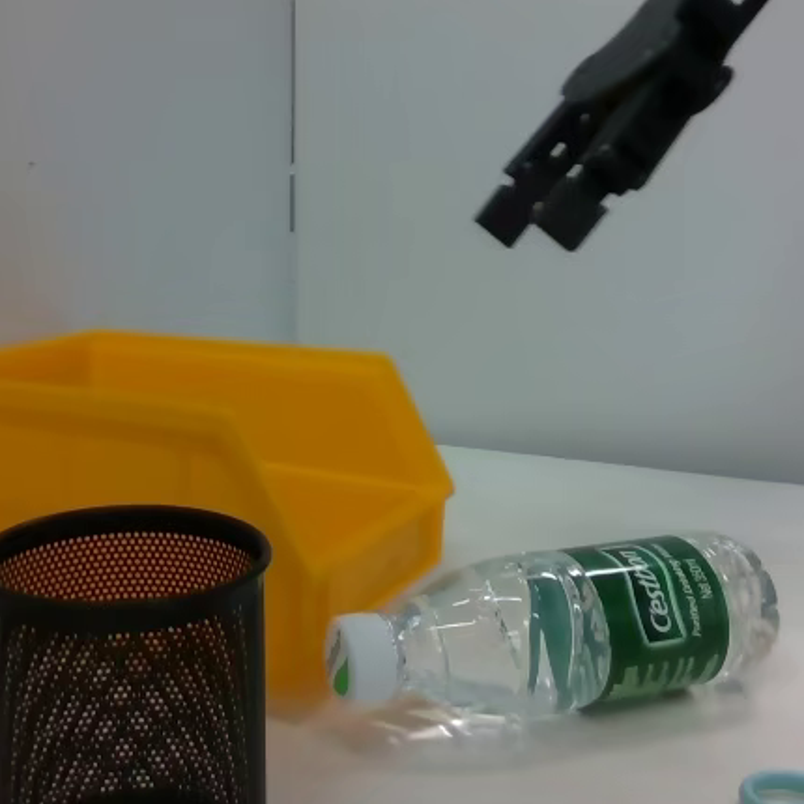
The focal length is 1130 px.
If you numbered the scissors near <791, 791> and the bottle near <539, 632> from right to left, which would get number 1: the scissors near <791, 791> or the bottle near <539, 632>?

the scissors

Seen from the camera, does reaching the scissors near <791, 791> from its right put the hand between the bottle near <539, 632> and the scissors near <791, 791>?

no

